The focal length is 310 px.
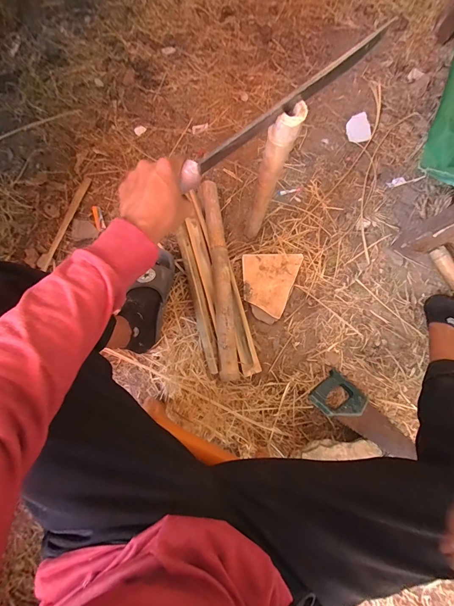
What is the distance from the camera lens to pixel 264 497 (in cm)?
44.5

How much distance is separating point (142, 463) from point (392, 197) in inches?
33.96

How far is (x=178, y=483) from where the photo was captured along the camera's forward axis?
1.340ft

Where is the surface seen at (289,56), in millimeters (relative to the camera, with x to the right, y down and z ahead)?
(183, -722, 907)

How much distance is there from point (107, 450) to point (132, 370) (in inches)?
13.94

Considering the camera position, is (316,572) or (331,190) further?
(331,190)

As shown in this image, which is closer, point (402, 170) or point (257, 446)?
point (257, 446)

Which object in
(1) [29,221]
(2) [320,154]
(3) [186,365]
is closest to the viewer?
(3) [186,365]

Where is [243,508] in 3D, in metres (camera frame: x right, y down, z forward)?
(0.023, 0.282, 0.425)

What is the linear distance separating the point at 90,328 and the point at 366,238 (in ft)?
2.40

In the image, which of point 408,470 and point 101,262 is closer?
point 101,262

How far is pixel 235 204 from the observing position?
2.700 ft

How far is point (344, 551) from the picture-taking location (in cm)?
41.2

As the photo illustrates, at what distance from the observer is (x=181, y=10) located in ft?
3.04

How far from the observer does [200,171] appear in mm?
381

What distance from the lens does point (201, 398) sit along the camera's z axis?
656mm

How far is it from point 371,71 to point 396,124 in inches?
7.12

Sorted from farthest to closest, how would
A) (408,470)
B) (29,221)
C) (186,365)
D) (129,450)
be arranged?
(29,221) → (186,365) → (408,470) → (129,450)

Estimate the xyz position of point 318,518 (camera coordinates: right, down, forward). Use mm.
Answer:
(130, 305, 439)

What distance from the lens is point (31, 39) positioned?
2.921 feet

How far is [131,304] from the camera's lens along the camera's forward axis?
2.177 ft

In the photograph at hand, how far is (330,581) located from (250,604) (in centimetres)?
16.4

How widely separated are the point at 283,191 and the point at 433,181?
39.8 cm
